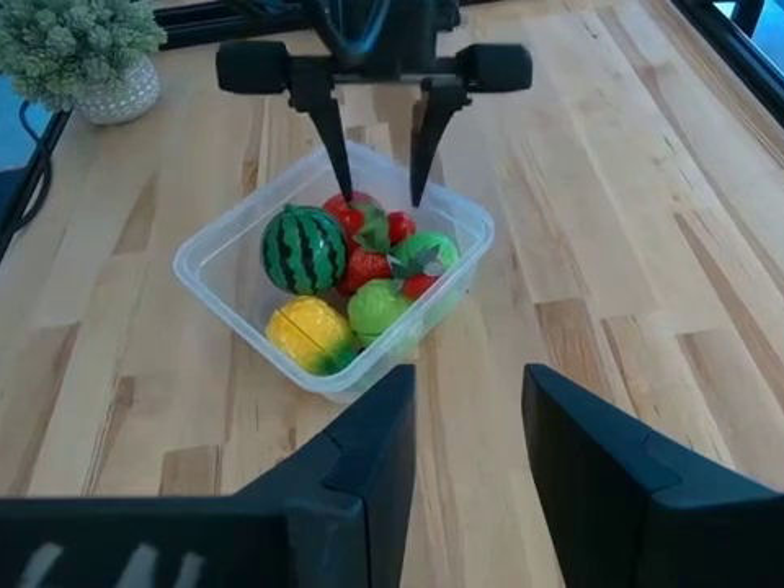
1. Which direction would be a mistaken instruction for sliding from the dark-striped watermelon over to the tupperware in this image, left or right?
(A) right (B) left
B
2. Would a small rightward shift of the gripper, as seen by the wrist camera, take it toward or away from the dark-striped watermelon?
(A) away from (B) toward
A
